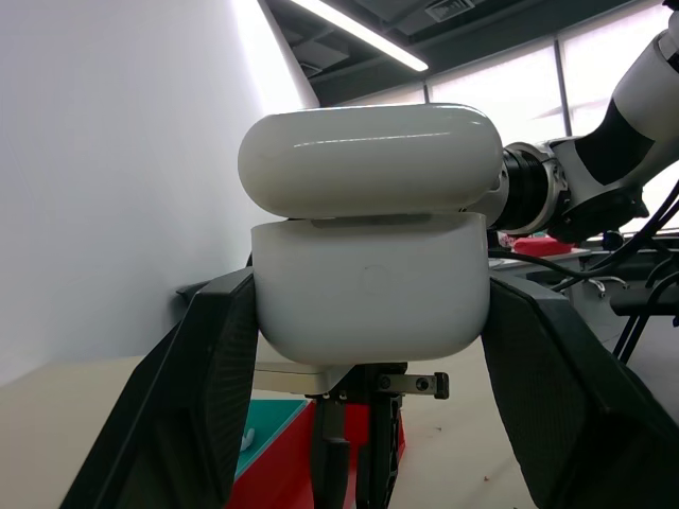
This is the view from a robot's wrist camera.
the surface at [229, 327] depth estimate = 73 mm
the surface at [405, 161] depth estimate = 74 mm
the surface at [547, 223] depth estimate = 346 mm
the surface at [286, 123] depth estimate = 77 mm
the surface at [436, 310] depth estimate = 84 mm
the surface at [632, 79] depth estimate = 283 mm
